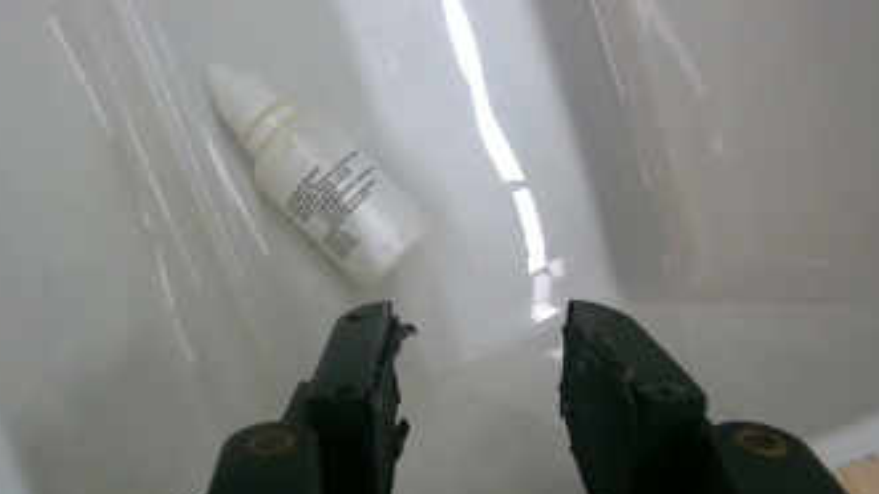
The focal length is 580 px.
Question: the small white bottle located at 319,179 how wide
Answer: I'd put it at 0.033 m.

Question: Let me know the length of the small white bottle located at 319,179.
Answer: That's around 0.090 m.

